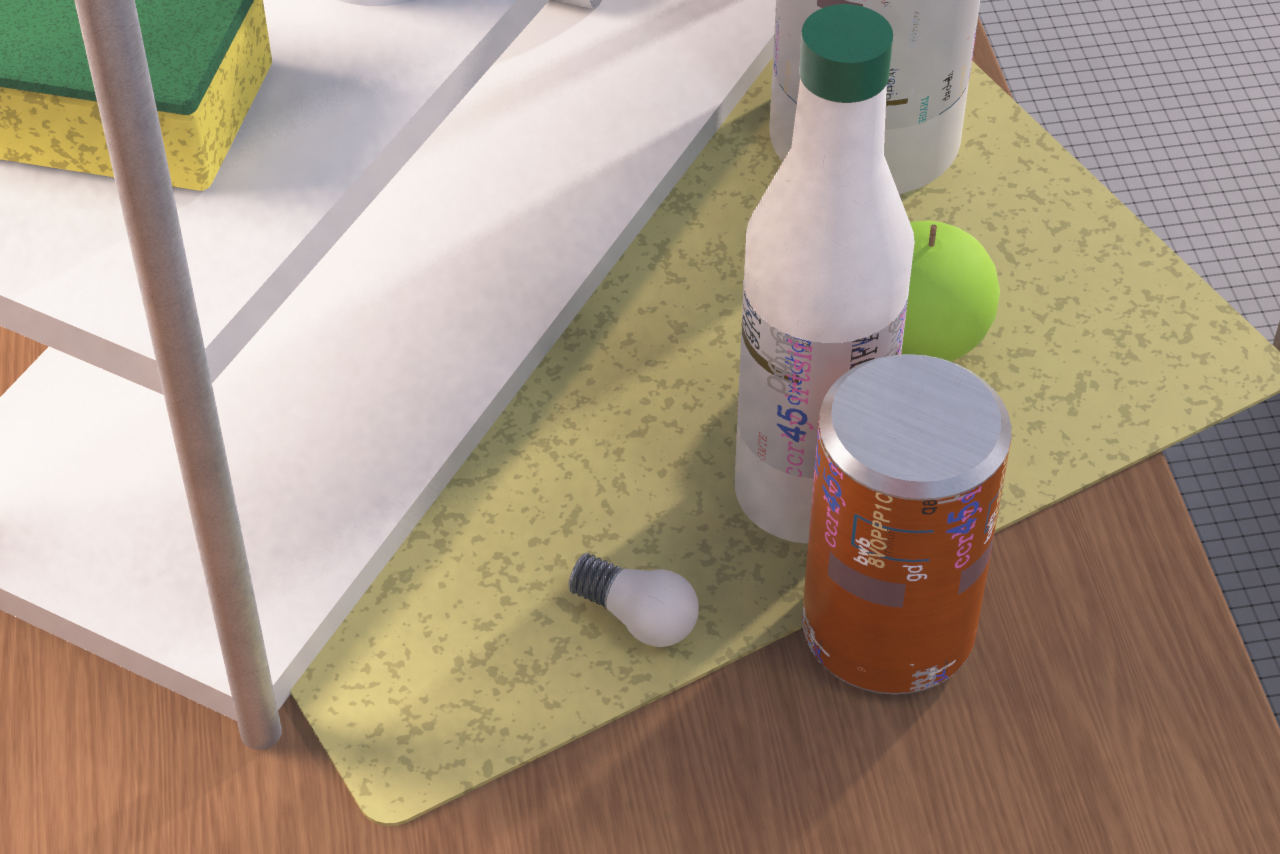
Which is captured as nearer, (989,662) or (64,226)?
(64,226)

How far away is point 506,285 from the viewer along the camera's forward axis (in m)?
1.003

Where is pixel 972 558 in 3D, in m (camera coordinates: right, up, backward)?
(0.116, -0.046, -0.829)

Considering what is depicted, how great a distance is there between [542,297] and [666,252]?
6.8 cm

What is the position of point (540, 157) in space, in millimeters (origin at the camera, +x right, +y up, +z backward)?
(-44, 120, -1056)

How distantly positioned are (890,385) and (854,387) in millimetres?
13

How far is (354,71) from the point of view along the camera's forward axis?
818 mm

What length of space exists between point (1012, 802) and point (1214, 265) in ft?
5.025

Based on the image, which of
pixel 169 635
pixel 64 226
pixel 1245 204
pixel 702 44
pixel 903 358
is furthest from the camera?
pixel 1245 204

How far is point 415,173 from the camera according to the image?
104.9cm

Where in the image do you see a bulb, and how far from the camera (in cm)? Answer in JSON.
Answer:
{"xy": [639, 599], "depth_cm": 87.8}

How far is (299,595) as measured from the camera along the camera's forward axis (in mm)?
894

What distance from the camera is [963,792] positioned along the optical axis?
0.855m

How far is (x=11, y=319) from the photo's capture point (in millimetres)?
754

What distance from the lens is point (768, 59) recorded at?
3.668 ft

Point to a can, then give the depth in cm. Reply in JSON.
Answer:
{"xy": [902, 521], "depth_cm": 80.0}

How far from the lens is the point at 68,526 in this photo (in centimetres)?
91.6

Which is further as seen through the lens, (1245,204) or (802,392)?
(1245,204)

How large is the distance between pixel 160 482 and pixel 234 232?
0.195 m
